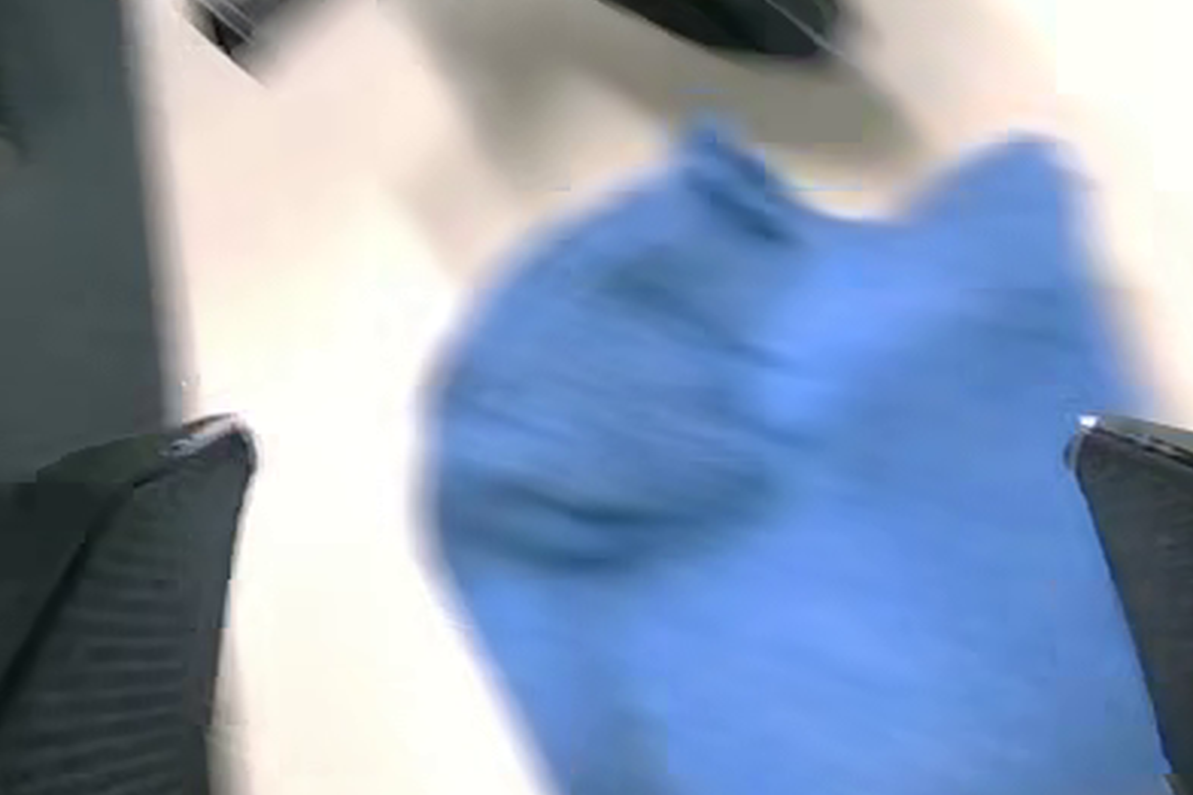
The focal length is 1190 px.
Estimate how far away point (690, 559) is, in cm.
16.8
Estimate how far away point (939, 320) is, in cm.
17.1
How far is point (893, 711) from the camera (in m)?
0.148
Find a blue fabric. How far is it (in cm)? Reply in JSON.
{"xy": [769, 547], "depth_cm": 16.5}
